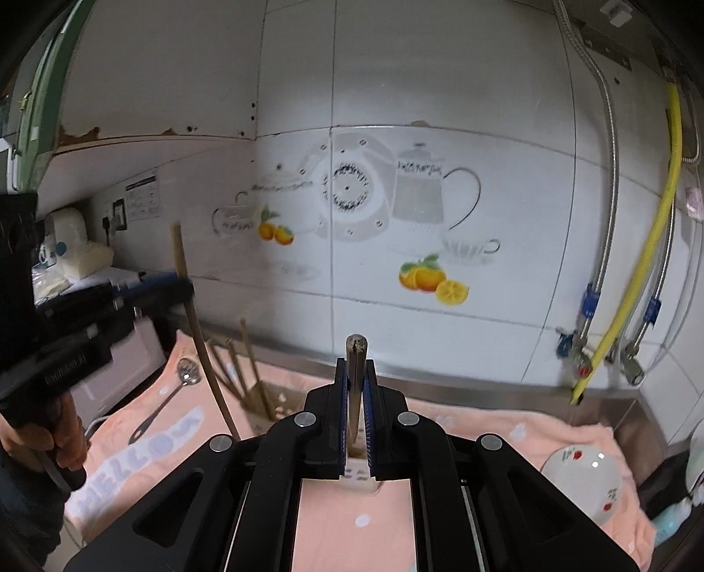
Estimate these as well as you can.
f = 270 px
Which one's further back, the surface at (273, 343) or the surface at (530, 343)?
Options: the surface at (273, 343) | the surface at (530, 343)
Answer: the surface at (273, 343)
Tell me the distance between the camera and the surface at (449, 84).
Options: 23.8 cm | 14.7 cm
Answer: 23.8 cm
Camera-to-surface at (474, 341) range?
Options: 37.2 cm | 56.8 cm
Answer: 37.2 cm
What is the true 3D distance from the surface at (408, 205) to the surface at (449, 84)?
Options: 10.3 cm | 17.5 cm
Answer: 17.5 cm
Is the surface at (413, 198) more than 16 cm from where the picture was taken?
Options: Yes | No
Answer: Yes
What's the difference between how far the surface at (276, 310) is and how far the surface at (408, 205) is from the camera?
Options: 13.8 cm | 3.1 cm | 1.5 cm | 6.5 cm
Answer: 13.8 cm
